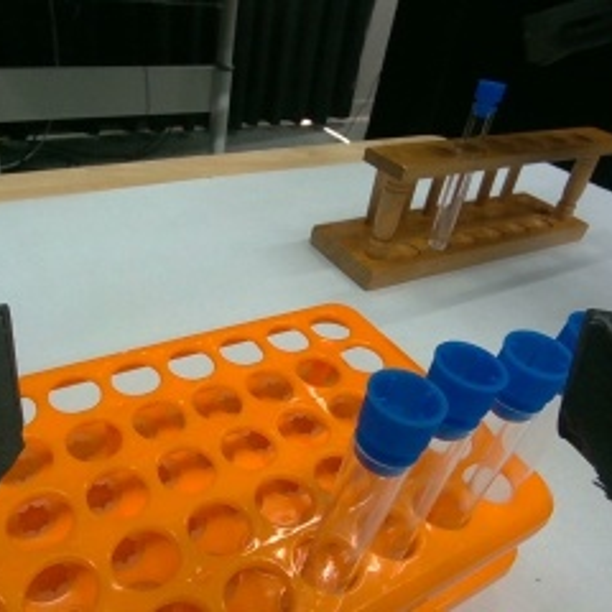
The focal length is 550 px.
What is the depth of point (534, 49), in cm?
29.1
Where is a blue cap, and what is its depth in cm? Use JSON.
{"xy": [404, 409], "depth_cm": 11.4}
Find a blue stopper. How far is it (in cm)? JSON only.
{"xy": [536, 358], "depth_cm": 13.3}
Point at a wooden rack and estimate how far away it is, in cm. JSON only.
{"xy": [508, 223], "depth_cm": 44.4}
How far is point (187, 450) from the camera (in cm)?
18.2
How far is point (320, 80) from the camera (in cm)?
260.1
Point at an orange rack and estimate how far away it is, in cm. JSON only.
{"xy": [151, 513], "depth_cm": 15.9}
